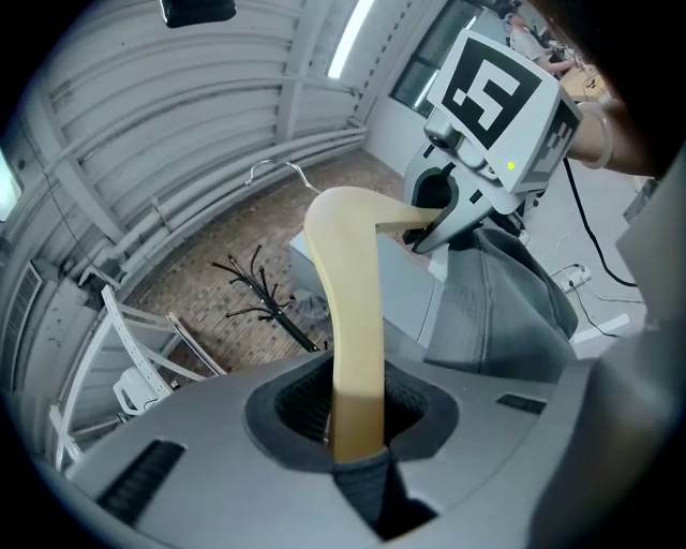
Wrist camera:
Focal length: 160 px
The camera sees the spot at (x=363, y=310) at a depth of 8.8 centimetres.
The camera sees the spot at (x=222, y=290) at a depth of 109.1 centimetres.
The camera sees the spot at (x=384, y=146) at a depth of 269.4 centimetres.
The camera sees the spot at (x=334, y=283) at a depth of 9.5 centimetres.
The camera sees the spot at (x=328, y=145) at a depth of 202.4 centimetres.
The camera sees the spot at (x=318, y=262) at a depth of 9.9 centimetres.
